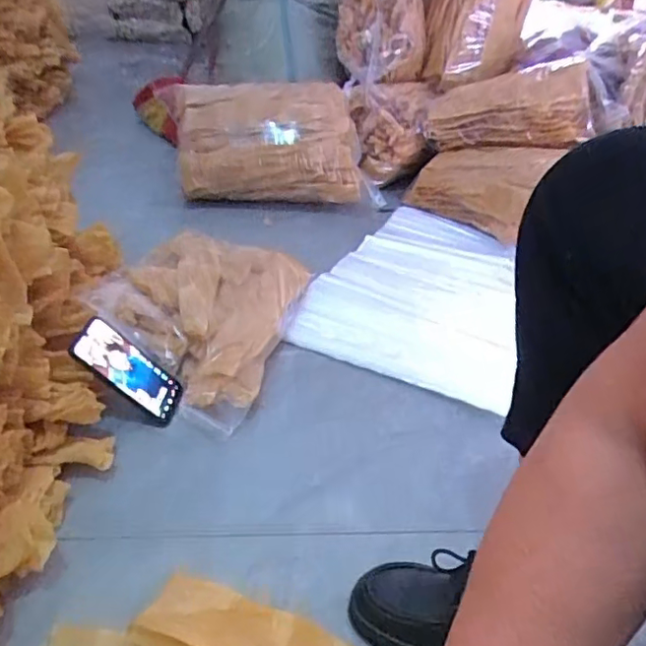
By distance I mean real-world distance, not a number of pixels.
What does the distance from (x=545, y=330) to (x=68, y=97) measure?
2.296 metres

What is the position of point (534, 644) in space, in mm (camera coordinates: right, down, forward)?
(101, 153, 275)

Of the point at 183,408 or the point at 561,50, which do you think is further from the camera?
the point at 561,50

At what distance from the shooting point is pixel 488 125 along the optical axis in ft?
4.472

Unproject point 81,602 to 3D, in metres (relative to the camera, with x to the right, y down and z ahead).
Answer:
(-0.244, 0.282, 0.582)

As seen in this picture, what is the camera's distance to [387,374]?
91.1 centimetres

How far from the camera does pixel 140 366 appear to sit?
78.4cm

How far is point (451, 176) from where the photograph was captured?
136.1 centimetres

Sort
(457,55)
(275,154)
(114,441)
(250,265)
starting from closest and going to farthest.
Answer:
(114,441) < (250,265) < (275,154) < (457,55)

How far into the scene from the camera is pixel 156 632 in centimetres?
51.7

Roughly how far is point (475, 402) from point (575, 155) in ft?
1.633

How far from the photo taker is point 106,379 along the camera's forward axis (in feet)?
2.435

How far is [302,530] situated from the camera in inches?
26.63

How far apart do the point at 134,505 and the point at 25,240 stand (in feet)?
1.089

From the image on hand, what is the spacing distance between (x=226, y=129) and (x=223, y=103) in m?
0.055

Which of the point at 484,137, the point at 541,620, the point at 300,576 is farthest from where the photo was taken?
the point at 484,137

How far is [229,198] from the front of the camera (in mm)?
1363

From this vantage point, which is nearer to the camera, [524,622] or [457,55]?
[524,622]

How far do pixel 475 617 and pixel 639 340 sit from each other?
0.162 meters

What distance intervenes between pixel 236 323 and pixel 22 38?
62.06 inches

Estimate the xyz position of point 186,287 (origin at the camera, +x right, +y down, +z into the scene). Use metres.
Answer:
(-0.215, -0.057, 0.911)

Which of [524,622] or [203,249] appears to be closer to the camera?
[524,622]

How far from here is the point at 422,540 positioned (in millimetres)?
673
